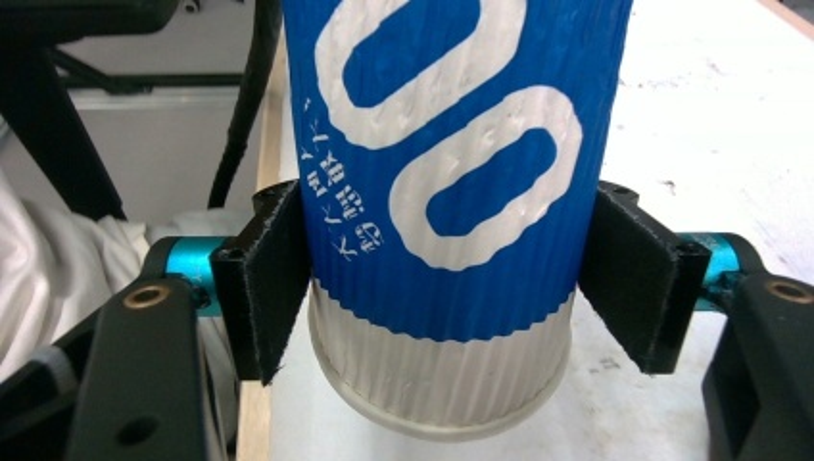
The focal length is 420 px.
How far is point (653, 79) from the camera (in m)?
0.359
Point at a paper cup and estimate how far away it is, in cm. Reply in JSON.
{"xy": [454, 91], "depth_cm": 6.5}
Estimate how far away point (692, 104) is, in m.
0.338
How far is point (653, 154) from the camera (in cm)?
29.9
